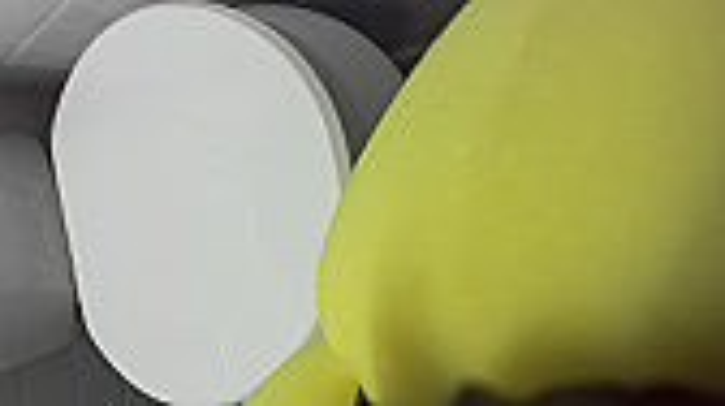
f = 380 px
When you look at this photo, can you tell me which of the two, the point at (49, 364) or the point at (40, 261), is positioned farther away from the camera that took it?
The point at (49, 364)

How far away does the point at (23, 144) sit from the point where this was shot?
About 48cm

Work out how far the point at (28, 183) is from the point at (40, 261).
About 10cm

